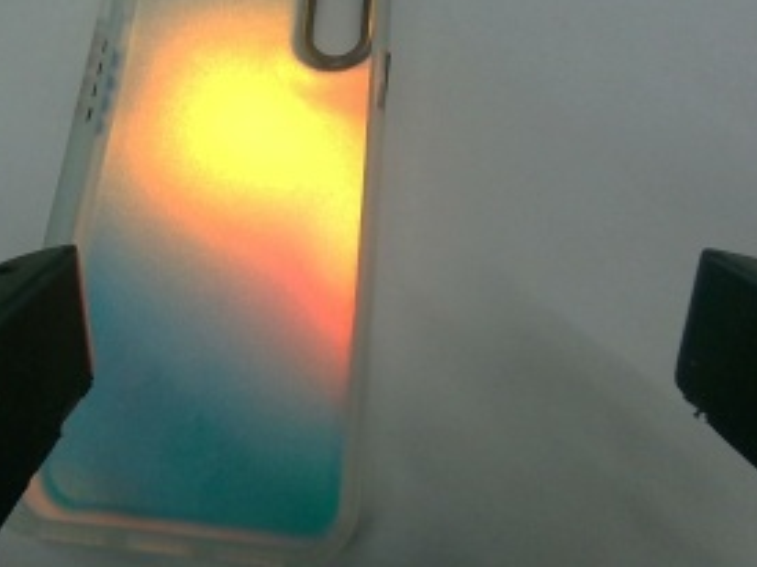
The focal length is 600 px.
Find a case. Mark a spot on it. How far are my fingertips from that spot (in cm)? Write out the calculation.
Where the fingertips would meet: at (373, 271), depth ≈ 11.2 cm
Case: at (235, 249), depth ≈ 13.7 cm
Ahead = object depth - fingertip depth = 13.7 - 11.2 = 2.5 cm
Right of the fingertips ≈ -3.0 cm
Down from the fingertips ≈ -0.4 cm
Total distance = √(ahead² + right² + down²) = √(2.5² + (-3.0)² + (-0.4)²) = 3.9 cm
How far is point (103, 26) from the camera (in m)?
0.158
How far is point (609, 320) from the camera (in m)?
0.125
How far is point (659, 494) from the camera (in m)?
0.115
